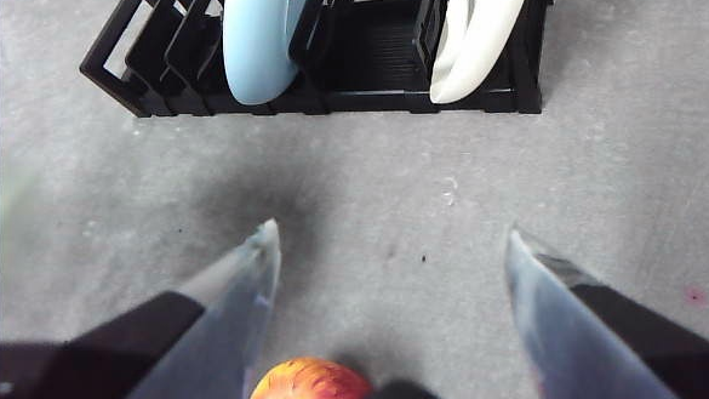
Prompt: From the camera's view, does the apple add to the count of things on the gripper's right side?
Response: no

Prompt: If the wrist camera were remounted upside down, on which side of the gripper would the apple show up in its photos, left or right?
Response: right

